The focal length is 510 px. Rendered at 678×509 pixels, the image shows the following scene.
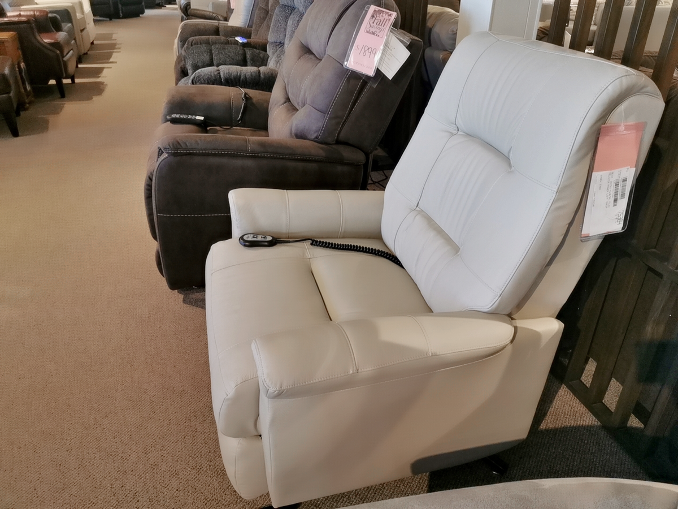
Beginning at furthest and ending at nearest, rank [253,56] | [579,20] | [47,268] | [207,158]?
[253,56] > [47,268] > [207,158] > [579,20]

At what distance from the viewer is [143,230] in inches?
93.9

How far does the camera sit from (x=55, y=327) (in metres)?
1.78

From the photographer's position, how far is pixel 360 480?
109 cm

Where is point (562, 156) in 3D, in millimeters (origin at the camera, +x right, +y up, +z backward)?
(408, 179, -931)

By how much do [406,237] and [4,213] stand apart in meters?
2.14

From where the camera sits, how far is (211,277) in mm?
1341

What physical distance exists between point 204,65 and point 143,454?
89.9 inches

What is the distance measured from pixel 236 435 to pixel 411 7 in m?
1.98

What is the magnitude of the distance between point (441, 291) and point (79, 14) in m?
5.69

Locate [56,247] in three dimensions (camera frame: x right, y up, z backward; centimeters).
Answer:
(-123, 3, -222)

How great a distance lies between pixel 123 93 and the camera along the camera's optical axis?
4.44m

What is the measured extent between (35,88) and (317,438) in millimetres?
4747

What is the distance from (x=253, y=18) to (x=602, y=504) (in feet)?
12.2

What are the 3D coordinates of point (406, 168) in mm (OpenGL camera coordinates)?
(196, 250, -1479)

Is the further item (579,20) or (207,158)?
(207,158)

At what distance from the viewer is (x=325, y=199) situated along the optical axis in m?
1.54

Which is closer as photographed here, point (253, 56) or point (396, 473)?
point (396, 473)

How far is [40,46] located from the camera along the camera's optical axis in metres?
3.95

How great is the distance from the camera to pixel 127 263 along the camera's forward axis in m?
2.14

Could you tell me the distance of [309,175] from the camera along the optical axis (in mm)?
1713

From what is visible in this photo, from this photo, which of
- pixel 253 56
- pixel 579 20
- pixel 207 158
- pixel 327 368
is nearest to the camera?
pixel 327 368

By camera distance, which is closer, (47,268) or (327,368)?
(327,368)
